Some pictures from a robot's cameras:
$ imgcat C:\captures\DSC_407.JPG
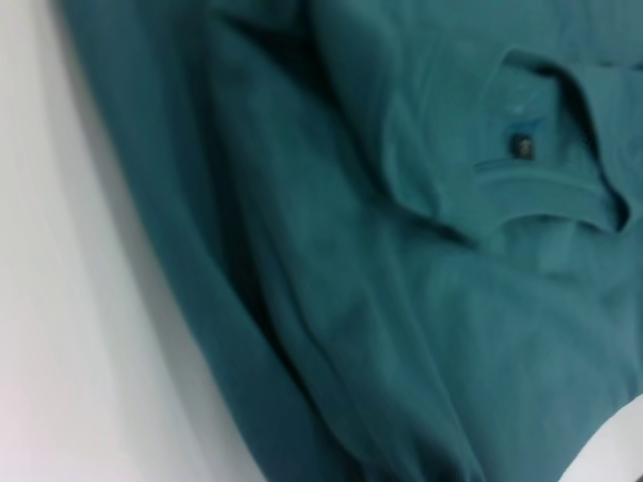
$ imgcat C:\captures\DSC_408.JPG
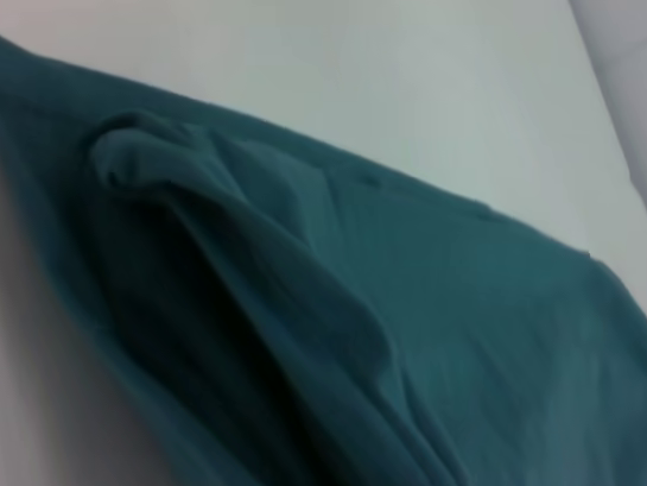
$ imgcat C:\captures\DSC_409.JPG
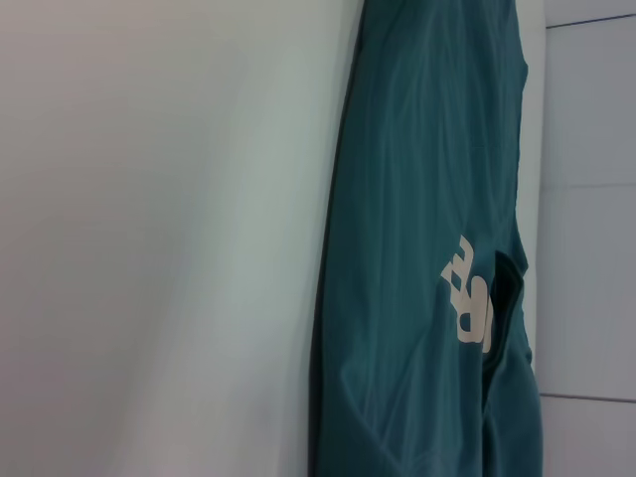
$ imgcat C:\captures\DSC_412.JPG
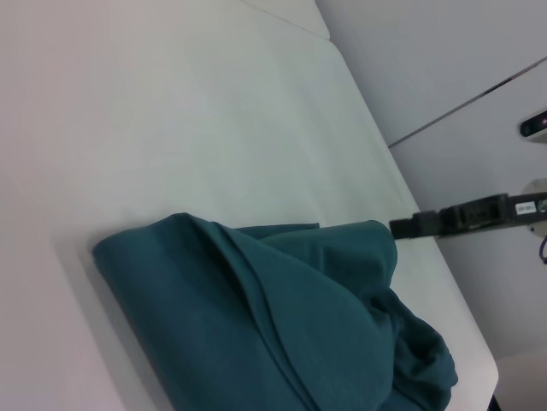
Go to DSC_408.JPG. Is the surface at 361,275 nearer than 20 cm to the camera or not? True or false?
False.

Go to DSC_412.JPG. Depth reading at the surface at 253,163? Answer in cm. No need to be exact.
48

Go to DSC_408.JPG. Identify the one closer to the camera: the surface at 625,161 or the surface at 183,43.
surface at 183,43

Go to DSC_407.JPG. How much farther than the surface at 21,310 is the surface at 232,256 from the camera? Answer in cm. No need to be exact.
4

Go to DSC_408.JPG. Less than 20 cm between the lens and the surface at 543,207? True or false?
False.

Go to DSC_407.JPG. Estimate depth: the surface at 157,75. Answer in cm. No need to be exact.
20

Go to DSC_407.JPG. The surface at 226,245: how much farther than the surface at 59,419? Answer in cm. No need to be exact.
4

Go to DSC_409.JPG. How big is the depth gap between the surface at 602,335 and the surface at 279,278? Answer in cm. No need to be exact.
78

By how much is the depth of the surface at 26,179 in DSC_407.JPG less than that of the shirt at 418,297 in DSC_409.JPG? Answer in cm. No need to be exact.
11

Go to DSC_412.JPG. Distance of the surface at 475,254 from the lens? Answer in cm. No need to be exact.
84

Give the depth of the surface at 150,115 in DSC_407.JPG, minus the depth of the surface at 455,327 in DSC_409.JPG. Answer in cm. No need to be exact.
-19

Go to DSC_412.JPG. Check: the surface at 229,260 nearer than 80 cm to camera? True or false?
True.

